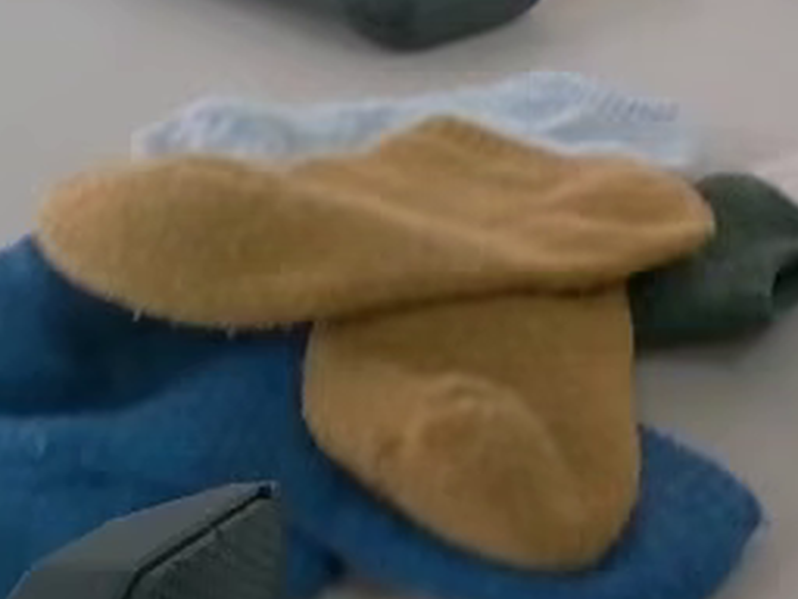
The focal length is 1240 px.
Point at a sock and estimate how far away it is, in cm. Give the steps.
Location: (562, 110)
Opposite edges: (176, 113), (681, 121)
Size in pixels = sqrt((681 - 176)^2 + (121 - 113)^2) = 505 px
True size ≈ 16.0 cm
Distance from the camera = focal length * true size / size in pixels = 1240 * 16.0 / 505 = 39.3 cm
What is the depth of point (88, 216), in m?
0.24
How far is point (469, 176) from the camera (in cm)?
33.7
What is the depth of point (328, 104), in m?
0.40
